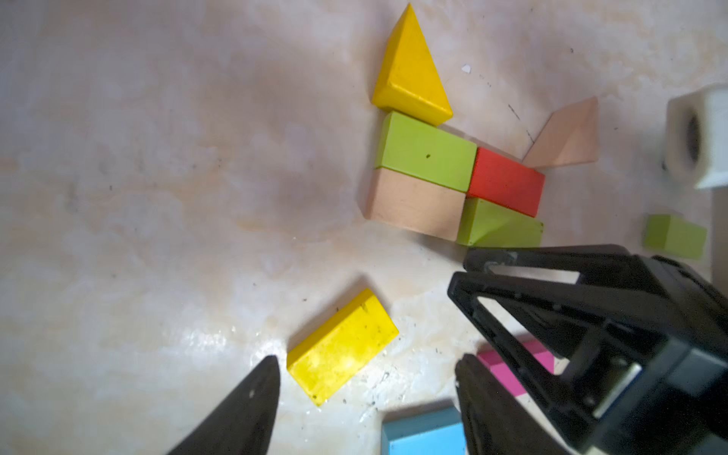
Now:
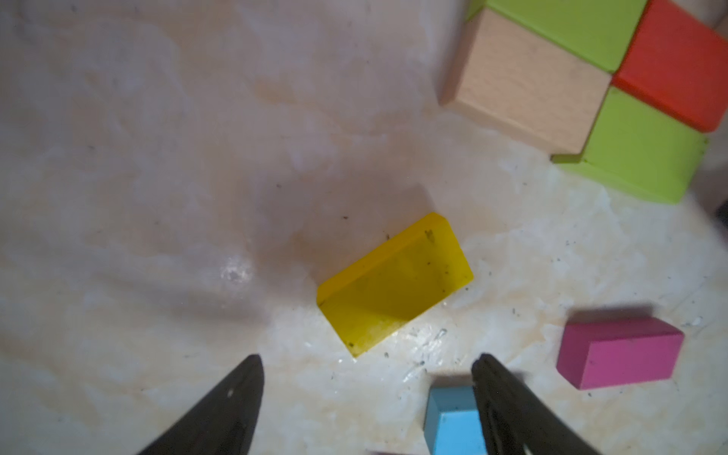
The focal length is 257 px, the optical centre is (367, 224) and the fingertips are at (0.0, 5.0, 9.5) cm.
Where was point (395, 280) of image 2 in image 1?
[343, 342]
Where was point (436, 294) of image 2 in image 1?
[375, 348]
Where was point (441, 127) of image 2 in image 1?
[366, 230]
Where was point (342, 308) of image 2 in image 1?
[306, 368]
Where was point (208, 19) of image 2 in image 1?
[204, 184]
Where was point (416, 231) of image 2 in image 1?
[356, 303]
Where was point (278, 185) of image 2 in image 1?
[254, 283]
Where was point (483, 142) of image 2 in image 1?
[396, 236]
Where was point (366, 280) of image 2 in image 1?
[323, 344]
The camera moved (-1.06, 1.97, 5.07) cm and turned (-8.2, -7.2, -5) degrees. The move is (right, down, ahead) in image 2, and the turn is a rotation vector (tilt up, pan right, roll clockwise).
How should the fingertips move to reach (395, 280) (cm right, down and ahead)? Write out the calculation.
Same point in image 1: (343, 342)
Lens distortion: small
Without the rotation = (343, 342) rotated by (8.2, 7.2, 5) degrees = (368, 298)
Shift in x = 368 - 395 = -27 px
Pixels from centre = 368 - 367 = 1 px
Depth = (focal length * move right - pixels from centre * move ahead) / shift = (257 * (-1.06) - 1 * 5.07) / (-27) = (-272.42 - 5.07) / (-27) = -277.49 / (-27) = 10.3 cm
Right of the camera = (x - centre x) * depth / focal length = (395 - 367) * 10.3 / 257 = 1.1 cm
Down from the camera = (y - centre y) * depth / focal length = (280 - 224) * 10.3 / 257 = 2.2 cm
Offset = (right, down, depth) - fingertips = (1.1, 2.2, 10.3) - (0.0, 5.0, 9.5) = (1.1, -2.8, 0.8) cm
Would the fingertips close on that exact spot? no
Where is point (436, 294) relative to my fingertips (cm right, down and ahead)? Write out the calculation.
Same point in image 1: (375, 348)
Lens distortion: small
Without the rotation = (375, 348) rotated by (8.2, 7.2, 5) degrees = (397, 308)
Shift in x = 397 - 436 = -39 px
Pixels from centre = 397 - 367 = 30 px
Depth = (focal length * move right - pixels from centre * move ahead) / shift = (257 * (-1.06) - 30 * 5.07) / (-39) = (-272.42 - 152.1) / (-39) = -424.52 / (-39) = 10.9 cm
Right of the camera ~ 2.9 cm
Down from the camera ~ 2.8 cm
Offset = (right, down, depth) - fingertips = (2.9, 2.8, 10.9) - (0.0, 5.0, 9.5) = (2.9, -2.2, 1.4) cm
Would the fingertips close on that exact spot? no
